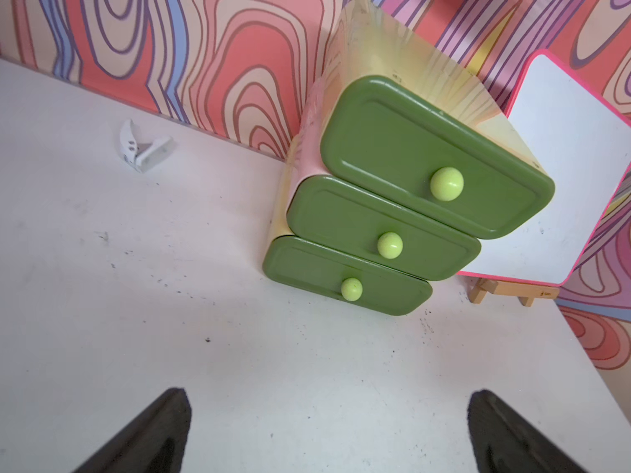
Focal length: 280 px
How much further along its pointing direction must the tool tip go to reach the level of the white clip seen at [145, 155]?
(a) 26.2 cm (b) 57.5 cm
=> (a) 26.2 cm
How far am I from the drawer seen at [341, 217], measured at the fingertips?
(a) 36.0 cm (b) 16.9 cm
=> (b) 16.9 cm
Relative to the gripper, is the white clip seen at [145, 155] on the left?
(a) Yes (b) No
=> (a) Yes
